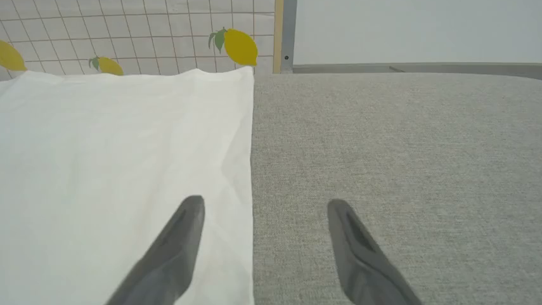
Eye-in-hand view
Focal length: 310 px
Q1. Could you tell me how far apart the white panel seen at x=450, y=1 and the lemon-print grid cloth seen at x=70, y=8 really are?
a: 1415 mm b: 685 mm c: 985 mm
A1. c

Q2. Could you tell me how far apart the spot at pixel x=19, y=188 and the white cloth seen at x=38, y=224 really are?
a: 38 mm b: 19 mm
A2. a

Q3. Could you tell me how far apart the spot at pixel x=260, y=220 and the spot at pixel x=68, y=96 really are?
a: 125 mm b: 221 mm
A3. b

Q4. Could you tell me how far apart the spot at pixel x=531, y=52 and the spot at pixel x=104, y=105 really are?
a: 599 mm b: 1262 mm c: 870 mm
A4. b

